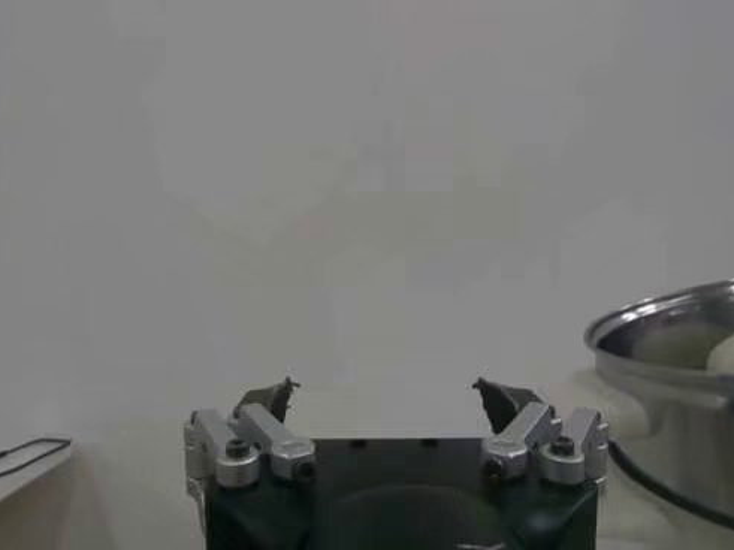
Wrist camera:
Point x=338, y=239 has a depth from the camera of 63.1 cm.
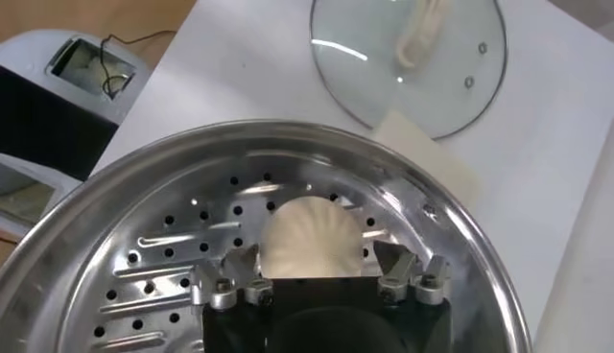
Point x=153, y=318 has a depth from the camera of 23.3 cm.
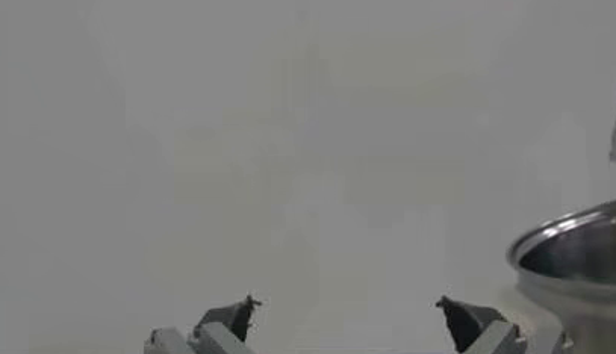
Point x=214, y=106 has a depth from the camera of 63.4 cm.
